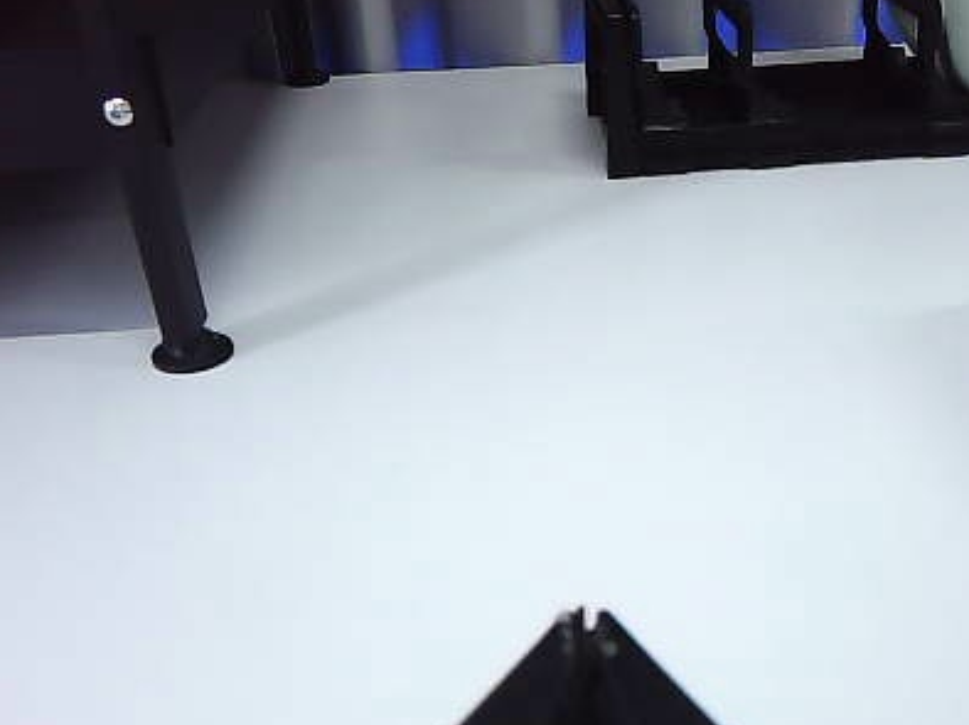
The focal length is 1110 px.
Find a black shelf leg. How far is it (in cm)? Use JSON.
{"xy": [134, 121], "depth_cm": 36.0}
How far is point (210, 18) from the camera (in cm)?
46.1
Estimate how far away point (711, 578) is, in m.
0.301
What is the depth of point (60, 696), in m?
0.271
